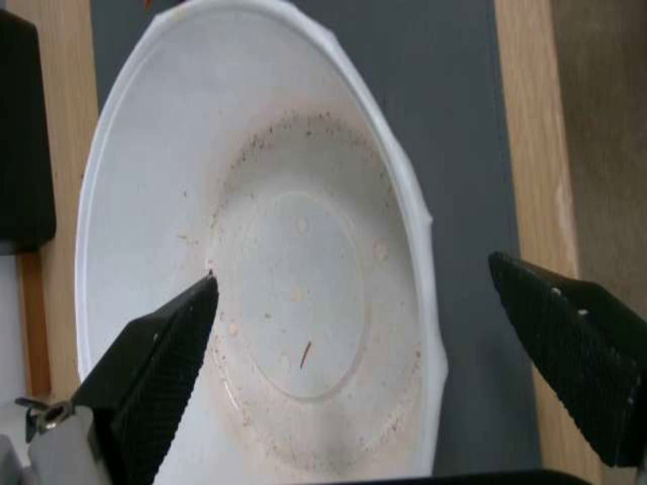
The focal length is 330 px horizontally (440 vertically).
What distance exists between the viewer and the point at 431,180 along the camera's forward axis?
19.2cm

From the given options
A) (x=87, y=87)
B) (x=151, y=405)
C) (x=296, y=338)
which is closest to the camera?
(x=151, y=405)

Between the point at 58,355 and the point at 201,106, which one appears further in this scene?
the point at 58,355

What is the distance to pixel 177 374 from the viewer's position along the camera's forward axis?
8.5cm

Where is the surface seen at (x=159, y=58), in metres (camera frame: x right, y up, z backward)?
(-0.089, 0.075, -0.177)

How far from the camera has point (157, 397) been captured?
77mm

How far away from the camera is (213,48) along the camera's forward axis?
0.178m

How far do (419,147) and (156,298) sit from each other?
19.6cm

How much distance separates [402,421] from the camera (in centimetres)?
20.0

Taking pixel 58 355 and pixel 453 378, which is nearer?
pixel 453 378

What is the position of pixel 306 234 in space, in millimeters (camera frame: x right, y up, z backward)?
(-12, 5, -233)

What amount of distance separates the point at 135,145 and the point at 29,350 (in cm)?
40.7

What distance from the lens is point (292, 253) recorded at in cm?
23.9

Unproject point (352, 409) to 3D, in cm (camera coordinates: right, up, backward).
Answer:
(1.9, -8.3, -22.2)

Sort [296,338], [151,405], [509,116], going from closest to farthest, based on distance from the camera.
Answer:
[151,405] < [509,116] < [296,338]

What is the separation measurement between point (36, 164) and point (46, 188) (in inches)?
1.05

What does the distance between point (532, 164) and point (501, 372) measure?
8.5 cm

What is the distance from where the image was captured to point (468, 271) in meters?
0.186

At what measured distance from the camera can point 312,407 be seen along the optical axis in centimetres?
23.6

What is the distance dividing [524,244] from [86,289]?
262mm

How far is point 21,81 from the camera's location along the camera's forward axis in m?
0.418

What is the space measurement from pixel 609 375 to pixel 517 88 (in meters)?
0.136

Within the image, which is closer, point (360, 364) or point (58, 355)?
point (360, 364)
